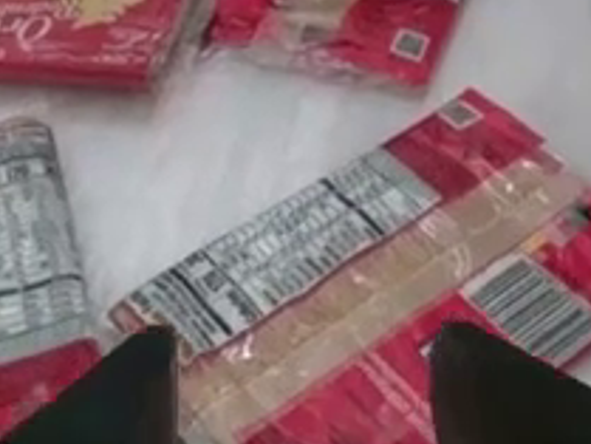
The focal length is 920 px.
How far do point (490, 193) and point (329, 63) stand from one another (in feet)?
0.308

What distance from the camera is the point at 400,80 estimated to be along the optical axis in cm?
36.4

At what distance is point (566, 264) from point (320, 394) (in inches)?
3.57

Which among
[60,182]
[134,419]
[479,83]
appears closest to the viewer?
[134,419]

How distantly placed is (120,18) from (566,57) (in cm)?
18.5

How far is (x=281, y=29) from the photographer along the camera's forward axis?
0.381m

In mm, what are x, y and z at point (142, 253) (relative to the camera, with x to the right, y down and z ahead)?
(-54, 11, 319)

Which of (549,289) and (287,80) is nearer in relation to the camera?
(549,289)

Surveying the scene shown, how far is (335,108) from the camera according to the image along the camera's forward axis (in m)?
0.364

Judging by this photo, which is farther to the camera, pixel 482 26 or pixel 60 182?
pixel 482 26

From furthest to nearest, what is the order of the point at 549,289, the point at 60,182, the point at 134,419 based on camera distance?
the point at 60,182 → the point at 549,289 → the point at 134,419

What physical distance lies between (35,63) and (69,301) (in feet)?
0.415

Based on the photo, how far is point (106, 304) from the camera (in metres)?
0.305

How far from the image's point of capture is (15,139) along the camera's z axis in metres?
0.341

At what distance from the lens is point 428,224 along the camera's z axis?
0.307 metres

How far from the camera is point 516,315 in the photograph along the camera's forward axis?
283 mm

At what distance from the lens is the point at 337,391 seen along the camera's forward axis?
26.8cm

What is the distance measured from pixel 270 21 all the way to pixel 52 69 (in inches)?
3.65

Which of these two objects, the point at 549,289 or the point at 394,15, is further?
the point at 394,15

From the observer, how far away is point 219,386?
0.271 m

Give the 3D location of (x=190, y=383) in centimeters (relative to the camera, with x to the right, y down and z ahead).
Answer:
(-3.2, 4.8, 27.2)

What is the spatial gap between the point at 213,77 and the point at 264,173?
0.194 feet

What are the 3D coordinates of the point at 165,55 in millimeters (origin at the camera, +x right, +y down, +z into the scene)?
(-53, -68, 369)
